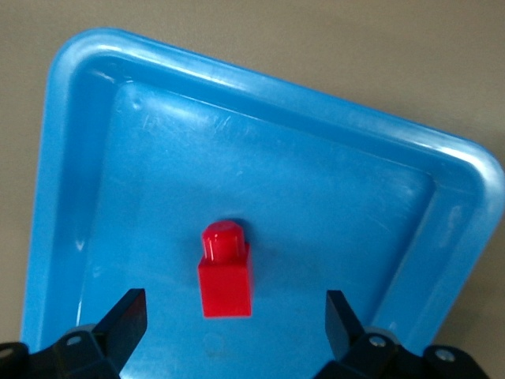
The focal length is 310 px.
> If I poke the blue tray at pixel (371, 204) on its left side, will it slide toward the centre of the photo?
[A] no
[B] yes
[A]
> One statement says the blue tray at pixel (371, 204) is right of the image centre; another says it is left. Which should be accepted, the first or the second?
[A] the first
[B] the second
[A]
